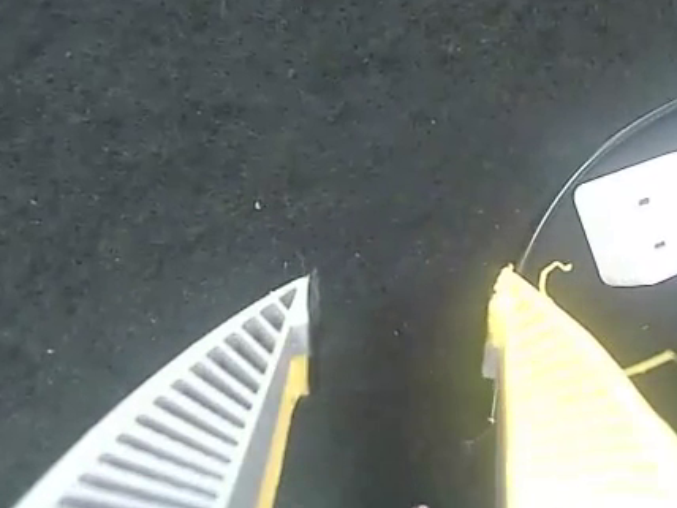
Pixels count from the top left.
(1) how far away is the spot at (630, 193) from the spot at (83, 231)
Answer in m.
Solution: 0.132 meters
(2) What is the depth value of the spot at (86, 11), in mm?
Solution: 173 millimeters
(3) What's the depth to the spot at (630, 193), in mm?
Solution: 175 millimeters
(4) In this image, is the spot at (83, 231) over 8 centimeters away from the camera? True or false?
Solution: true
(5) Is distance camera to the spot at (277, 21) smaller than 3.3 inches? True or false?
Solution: false
